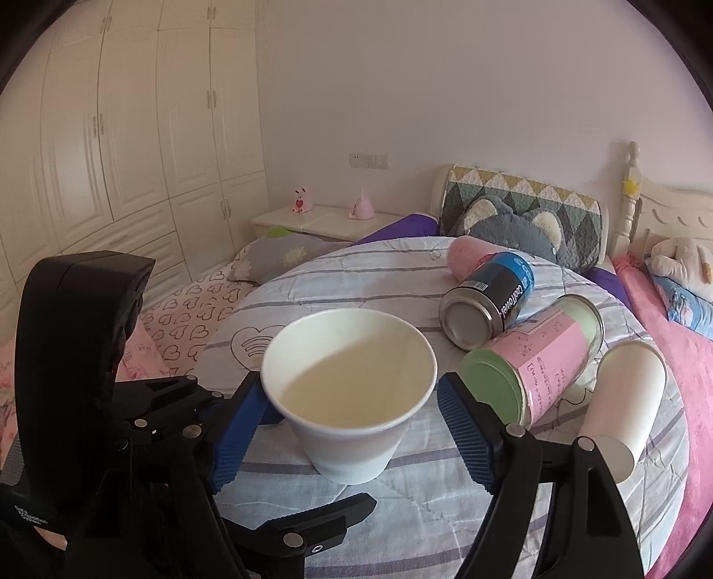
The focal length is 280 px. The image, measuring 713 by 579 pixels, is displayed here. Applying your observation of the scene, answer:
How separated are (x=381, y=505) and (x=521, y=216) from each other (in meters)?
0.958

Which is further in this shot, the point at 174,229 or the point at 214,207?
the point at 214,207

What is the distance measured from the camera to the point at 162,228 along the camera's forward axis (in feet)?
4.572

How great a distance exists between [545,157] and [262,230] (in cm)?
154.6

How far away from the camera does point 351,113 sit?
1233 millimetres

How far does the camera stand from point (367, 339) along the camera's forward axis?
14.0 centimetres

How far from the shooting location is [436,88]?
35.99 inches

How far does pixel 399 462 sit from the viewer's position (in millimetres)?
148

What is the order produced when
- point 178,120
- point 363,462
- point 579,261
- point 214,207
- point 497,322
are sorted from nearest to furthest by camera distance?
point 363,462 < point 497,322 < point 579,261 < point 178,120 < point 214,207

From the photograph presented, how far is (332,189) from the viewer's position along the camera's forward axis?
1571mm

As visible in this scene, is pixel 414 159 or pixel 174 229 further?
pixel 174 229

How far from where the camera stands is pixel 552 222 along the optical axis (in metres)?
0.723

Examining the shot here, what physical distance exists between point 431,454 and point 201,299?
127.1 cm

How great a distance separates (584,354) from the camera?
0.146 m

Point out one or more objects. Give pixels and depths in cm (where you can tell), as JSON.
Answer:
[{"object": "white paper cup", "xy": [350, 392], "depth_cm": 14.6}, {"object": "round table", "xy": [654, 503]}, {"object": "pink-labelled canister", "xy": [535, 361], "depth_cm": 13.3}, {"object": "blue-and-black can", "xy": [490, 307], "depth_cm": 19.6}]

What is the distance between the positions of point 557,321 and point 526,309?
127mm

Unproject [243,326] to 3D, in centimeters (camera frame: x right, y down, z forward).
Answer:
(-11.1, 2.1, 26.9)

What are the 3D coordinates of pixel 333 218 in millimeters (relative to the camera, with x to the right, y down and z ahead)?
(-100, -471, 1430)
